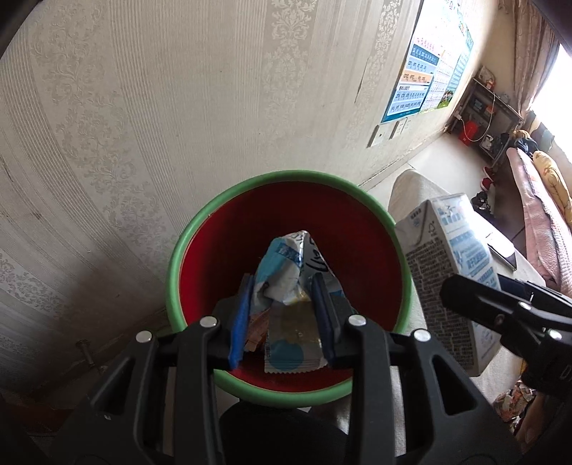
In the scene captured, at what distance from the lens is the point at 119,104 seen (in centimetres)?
15.1

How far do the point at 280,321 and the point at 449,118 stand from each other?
237.1 cm

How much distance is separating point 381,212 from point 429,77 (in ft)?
2.631

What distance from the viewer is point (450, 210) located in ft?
0.332

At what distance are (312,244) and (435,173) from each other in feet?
4.915

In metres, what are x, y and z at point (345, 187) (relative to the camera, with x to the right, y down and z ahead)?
(0.072, -0.043, 0.249)

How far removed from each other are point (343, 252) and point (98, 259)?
0.382 metres

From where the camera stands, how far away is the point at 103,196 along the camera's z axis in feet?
0.671

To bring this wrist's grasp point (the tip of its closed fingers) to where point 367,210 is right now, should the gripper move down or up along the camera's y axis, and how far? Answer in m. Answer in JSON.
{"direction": "up", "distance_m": 0.051}

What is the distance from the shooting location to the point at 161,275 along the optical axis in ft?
1.303

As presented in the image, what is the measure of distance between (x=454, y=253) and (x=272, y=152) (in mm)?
340

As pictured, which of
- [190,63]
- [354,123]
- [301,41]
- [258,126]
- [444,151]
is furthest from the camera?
[444,151]

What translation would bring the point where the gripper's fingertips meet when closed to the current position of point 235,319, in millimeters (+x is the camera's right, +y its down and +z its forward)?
(-19, 3, -52)

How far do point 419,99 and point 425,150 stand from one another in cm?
84.2

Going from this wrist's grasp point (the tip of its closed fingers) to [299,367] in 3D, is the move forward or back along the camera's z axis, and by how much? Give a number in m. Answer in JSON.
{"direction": "back", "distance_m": 0.023}

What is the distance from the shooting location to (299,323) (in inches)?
4.11

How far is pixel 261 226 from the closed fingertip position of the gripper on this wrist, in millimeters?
180

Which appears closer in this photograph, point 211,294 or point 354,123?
point 211,294

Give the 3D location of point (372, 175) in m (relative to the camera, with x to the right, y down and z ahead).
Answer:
(0.383, -0.214, 0.893)

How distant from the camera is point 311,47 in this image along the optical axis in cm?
24.6

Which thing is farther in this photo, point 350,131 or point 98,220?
point 350,131

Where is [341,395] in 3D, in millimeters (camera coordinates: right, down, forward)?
(44, 133, 128)

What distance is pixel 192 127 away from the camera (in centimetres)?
23.9

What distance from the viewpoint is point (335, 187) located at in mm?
254

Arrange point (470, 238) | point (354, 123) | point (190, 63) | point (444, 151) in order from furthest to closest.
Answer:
1. point (444, 151)
2. point (354, 123)
3. point (190, 63)
4. point (470, 238)

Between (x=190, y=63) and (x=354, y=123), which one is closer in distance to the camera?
(x=190, y=63)

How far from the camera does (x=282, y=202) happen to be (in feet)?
0.932
